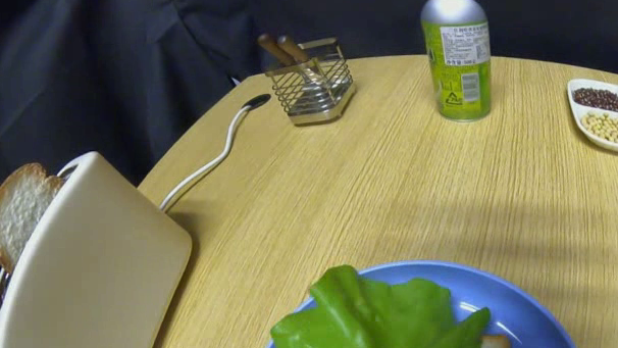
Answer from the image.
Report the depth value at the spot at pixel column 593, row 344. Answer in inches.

It's roughly 4.9 inches from the lens.

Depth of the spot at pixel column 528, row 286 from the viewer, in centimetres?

That's 17.9 centimetres.

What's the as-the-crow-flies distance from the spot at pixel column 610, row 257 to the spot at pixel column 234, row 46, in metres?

Roughly 0.997 metres.

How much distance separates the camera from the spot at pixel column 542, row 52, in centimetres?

Somewhere near 44.1 centimetres.

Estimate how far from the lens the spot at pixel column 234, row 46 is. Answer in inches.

It's about 35.5 inches away.

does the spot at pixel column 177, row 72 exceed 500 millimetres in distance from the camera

Yes.

